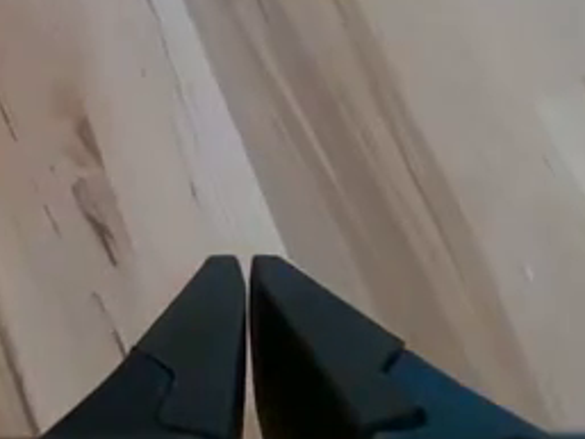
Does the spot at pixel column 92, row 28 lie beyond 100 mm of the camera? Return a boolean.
true
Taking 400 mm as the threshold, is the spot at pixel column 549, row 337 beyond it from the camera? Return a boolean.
false
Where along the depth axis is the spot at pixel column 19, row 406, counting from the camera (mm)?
That's 222 mm.
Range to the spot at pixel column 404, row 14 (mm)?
247 mm or so.
